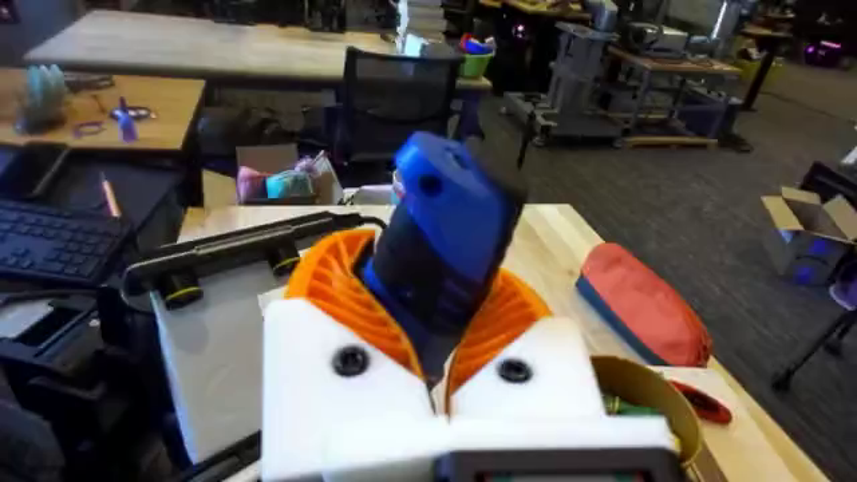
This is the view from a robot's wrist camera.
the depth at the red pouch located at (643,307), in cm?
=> 70.3
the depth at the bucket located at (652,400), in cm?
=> 53.3
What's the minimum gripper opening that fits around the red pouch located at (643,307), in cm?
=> 10.2
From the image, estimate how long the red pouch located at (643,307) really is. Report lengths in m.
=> 0.233
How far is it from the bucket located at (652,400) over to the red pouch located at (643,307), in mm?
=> 197
